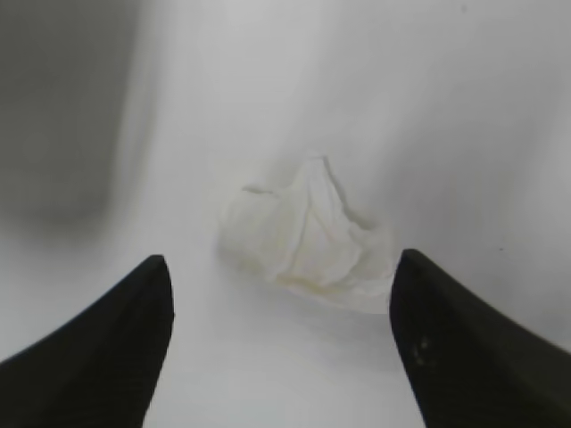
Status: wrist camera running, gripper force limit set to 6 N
How far are the tips of the gripper jaws from the wad located at (309, 236) in centimeters?
~4.6 cm

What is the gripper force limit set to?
6 N

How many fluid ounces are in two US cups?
Two US cups hold 16 US fluid ounces.

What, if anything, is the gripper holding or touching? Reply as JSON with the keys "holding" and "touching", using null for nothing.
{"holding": null, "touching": null}

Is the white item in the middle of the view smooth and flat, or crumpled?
It is crumpled, with visible folds and a raised peak.

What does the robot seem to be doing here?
Probably picking up a light, thin item

